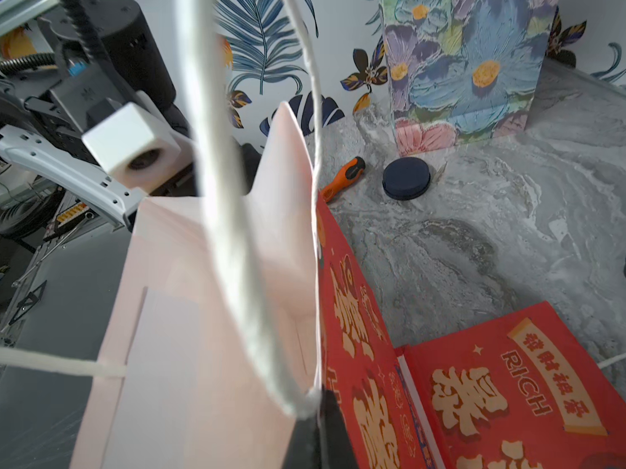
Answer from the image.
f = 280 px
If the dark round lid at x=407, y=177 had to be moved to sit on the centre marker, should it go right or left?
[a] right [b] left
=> [b]
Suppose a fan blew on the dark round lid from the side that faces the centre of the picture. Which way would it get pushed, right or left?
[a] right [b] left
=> [a]
